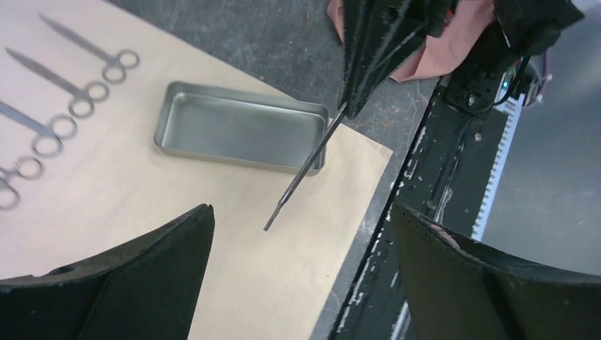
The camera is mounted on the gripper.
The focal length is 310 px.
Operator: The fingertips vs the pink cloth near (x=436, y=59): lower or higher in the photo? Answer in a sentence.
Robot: In the photo, the fingertips appear lower than the pink cloth near (x=436, y=59).
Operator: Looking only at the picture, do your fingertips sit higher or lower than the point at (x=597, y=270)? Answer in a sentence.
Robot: In the picture, the fingertips appear higher than the point at (x=597, y=270).
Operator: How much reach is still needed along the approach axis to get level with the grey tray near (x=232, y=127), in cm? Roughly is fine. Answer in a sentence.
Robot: Moving straight along its axis, the tool tip reaches the level of the grey tray near (x=232, y=127) after 21 centimetres.
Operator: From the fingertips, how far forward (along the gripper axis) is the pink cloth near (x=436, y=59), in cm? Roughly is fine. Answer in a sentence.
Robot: Looking down the gripper's axis, the fingertips are behind the pink cloth near (x=436, y=59) by 32 centimetres.
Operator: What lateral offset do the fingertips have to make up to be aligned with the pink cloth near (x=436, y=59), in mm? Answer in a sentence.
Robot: The off-center distance of the pink cloth near (x=436, y=59) from the gripper centerline is 192 millimetres to the right.
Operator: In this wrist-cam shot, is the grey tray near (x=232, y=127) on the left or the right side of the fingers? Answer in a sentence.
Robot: To center on the grey tray near (x=232, y=127), the arm must translate left.
